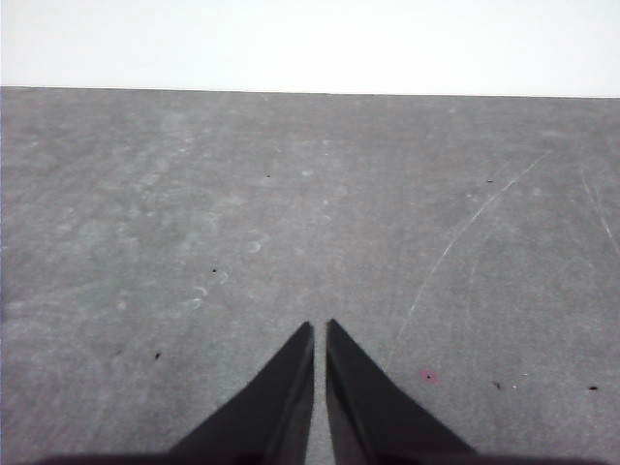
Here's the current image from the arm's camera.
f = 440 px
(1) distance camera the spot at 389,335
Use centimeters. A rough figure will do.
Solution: approximately 28 cm
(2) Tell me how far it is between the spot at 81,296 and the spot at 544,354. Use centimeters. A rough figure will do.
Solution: approximately 30 cm
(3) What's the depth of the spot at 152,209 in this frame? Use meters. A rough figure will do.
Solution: approximately 0.40 m
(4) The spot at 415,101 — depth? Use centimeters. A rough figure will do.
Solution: approximately 67 cm
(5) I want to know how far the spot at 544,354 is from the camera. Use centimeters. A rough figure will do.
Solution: approximately 27 cm
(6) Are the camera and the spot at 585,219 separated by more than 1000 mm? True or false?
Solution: false
